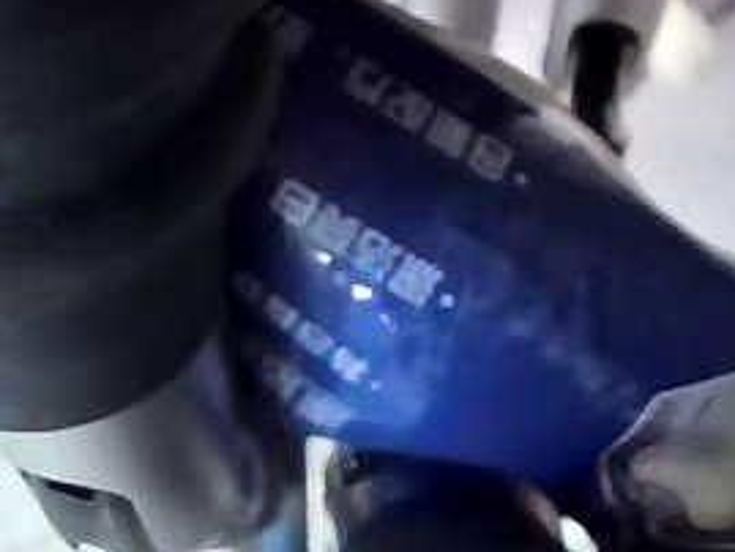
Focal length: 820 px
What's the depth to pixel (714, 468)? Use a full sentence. The camera's distance to pixel (714, 468) comes out to 8.5 centimeters.
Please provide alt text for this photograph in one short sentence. A blurred close-up of a glossy dark blue surface bearing rows of pale characters.
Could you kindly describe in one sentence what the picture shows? The picture shows a shiny dark blue surface with slanted rows of pale, illegible characters and bright reflections, beside a large black rounded form on the left and pale, blurred surroundings.
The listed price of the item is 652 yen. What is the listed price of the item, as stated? The listed price is 652 yen.
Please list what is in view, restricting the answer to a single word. Lettering
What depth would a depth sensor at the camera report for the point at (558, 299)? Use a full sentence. The distance from the camera to the point at (558, 299) is 8.1 centimeters.
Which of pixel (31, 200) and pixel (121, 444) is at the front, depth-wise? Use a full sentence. Of pixel (121, 444) and pixel (31, 200), the one nearer the lens is pixel (31, 200).
